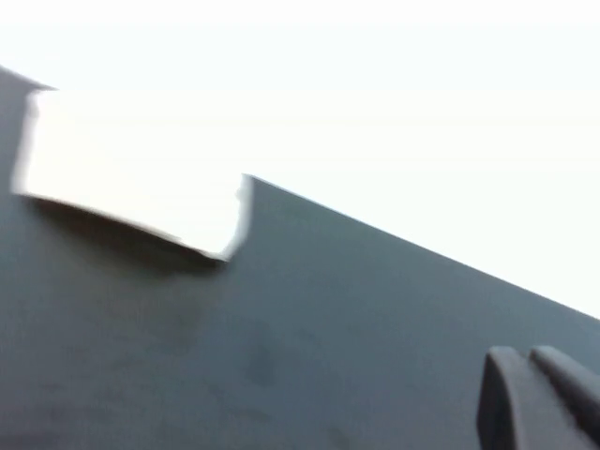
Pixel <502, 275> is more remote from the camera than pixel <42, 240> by 18.3 centimetres.
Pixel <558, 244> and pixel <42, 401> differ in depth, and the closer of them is pixel <42, 401>.
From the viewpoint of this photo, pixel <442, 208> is 63.6 centimetres away.
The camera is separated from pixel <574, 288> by 64.3 centimetres.
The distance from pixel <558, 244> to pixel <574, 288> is 6.0 centimetres.
